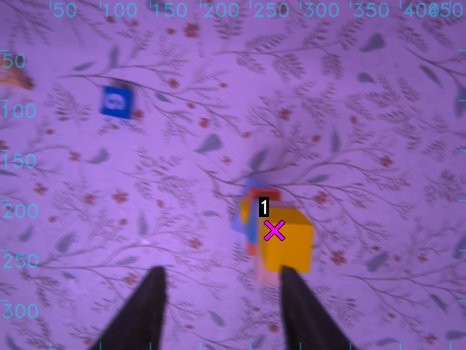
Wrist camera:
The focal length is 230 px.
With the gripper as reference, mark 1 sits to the right.
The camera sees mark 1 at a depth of 14.7 cm.
